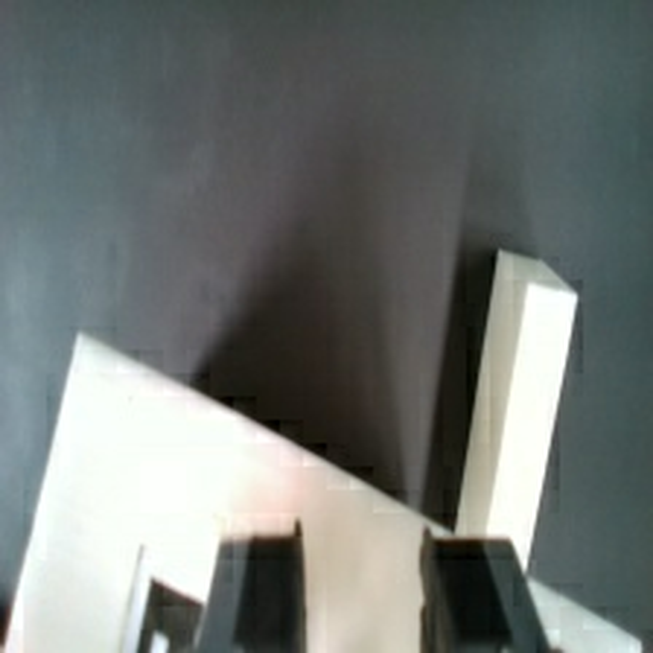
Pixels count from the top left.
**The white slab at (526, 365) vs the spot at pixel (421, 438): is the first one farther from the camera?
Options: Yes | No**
No

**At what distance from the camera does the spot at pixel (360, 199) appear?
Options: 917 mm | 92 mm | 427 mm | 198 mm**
198 mm

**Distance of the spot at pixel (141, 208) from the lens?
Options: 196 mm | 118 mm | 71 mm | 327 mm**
196 mm

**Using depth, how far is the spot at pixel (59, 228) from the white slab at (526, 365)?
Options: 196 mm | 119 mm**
196 mm

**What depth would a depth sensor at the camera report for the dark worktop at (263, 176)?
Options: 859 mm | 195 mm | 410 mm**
195 mm

